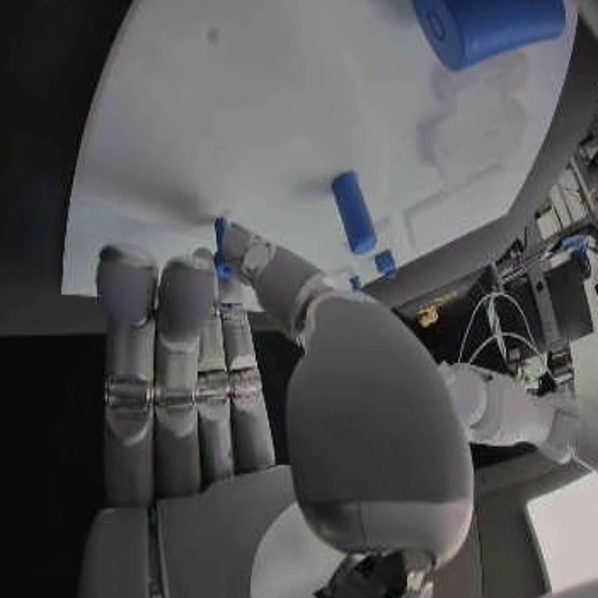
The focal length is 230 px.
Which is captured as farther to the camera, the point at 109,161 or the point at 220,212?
the point at 220,212

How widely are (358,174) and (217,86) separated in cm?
10.5

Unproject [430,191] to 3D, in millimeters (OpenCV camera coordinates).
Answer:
(119, -80, 186)

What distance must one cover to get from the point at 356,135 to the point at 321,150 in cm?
2.2

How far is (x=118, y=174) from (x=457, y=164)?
0.755ft

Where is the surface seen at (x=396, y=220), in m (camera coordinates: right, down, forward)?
(0.097, -0.064, 0.218)

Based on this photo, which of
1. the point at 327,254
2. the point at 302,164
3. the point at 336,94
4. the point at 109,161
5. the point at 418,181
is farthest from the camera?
the point at 327,254

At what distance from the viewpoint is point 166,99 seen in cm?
6.7

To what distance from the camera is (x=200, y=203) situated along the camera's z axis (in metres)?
0.125

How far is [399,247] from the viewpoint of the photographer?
283 millimetres

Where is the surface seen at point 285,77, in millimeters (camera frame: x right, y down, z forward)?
(-4, -74, 81)

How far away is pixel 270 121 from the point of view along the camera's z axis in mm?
97

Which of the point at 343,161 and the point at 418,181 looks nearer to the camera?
the point at 343,161

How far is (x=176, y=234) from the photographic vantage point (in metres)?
0.141

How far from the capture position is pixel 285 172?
0.427 ft

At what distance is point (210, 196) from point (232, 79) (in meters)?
0.061

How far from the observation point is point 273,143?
10.9 centimetres

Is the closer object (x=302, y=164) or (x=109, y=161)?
(x=109, y=161)

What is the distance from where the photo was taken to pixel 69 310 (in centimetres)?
16.7

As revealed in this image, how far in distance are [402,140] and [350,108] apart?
49 mm

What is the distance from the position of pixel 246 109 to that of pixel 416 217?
0.192m

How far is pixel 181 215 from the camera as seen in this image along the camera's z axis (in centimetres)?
12.7

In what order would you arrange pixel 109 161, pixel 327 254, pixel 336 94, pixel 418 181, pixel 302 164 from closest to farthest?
pixel 109 161
pixel 336 94
pixel 302 164
pixel 418 181
pixel 327 254
